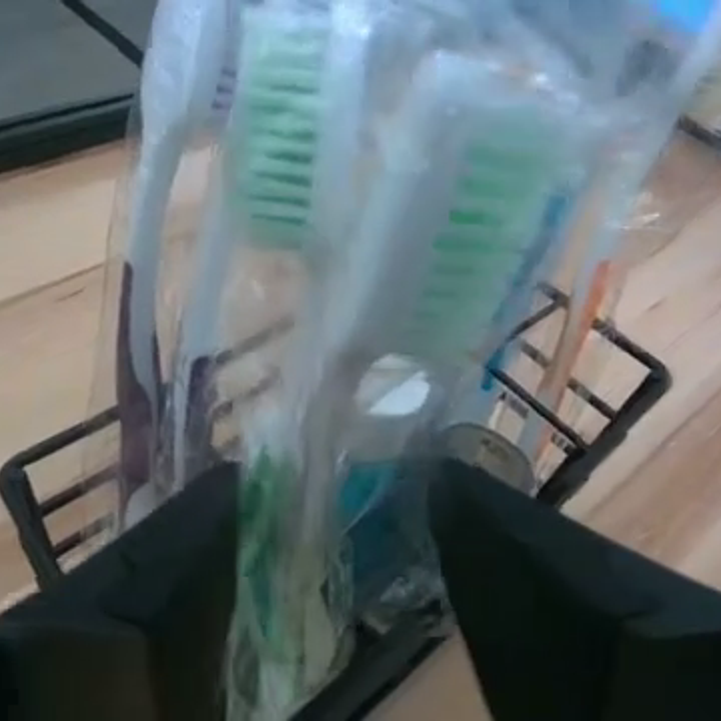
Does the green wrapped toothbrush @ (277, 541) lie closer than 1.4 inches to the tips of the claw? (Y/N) Y
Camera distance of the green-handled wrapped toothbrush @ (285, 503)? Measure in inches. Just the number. 4
